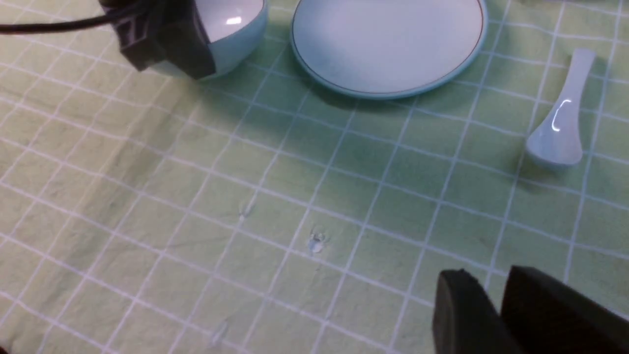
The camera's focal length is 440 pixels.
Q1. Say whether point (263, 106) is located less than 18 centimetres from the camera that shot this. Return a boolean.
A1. false

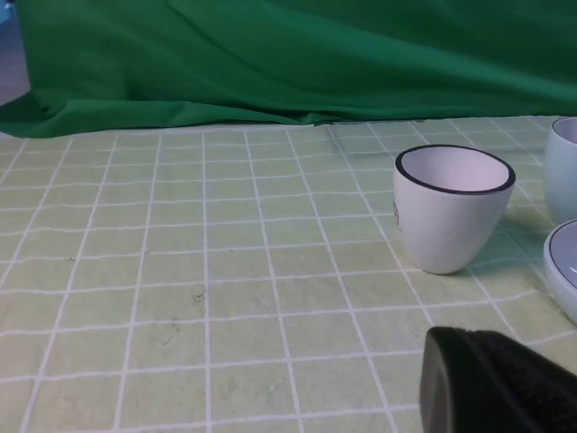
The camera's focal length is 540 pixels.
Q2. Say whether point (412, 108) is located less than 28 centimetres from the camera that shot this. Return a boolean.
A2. false

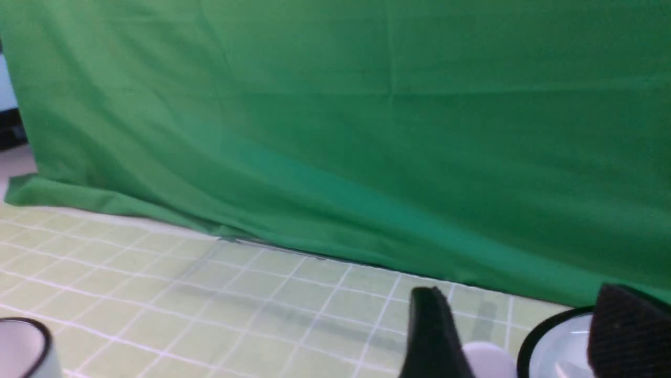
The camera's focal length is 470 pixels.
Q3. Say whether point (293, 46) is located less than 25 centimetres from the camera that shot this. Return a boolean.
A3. false

